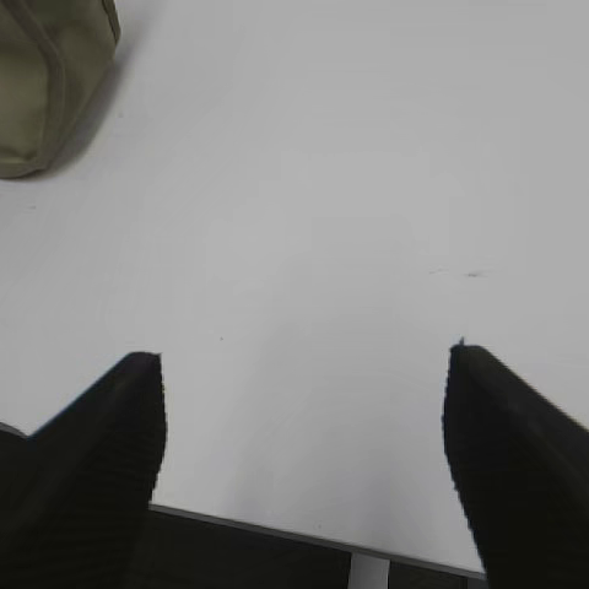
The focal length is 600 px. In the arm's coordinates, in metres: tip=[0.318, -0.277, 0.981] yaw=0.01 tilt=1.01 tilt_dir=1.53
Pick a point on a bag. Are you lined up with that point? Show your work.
Bag: at (5, 86)
Going straight down, the gripper lands at: (263, 560)
Gap right in the picture: about -0.173 m
Gap up in the picture: about 0.269 m
Picture right, in the arm's axes = (cos(yaw), sin(yaw)) = (cos(0.01), sin(0.01)) = (1.000, 0.010)
Picture up, in the arm's axes = (-sin(yaw), cos(yaw)) = (-0.010, 1.000)
Move = gap right * picture right + gap up * picture up = -0.173 * (1.000, 0.010) + 0.269 * (-0.010, 1.000) = (-0.176, 0.267) m
Goal = tip + move = (0.318, -0.277) + (-0.176, 0.267) = (0.142, -0.010) m
Length of the move = sqrt((-0.176)^2 + 0.267^2) = 0.320 m
Lined up (within 0.02 m)? 0.320 >= 0.02, so no
